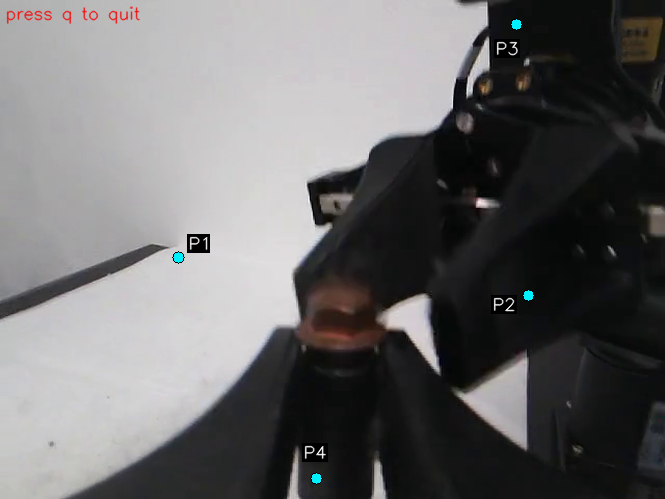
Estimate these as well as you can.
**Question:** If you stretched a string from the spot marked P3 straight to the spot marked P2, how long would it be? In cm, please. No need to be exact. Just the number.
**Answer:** 11

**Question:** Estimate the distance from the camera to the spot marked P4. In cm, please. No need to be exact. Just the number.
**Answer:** 11

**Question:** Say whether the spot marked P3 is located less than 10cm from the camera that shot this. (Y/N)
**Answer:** N.

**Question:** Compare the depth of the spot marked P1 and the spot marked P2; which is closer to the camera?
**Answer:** spot marked P2

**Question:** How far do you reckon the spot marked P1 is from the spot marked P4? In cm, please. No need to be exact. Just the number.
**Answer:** 80

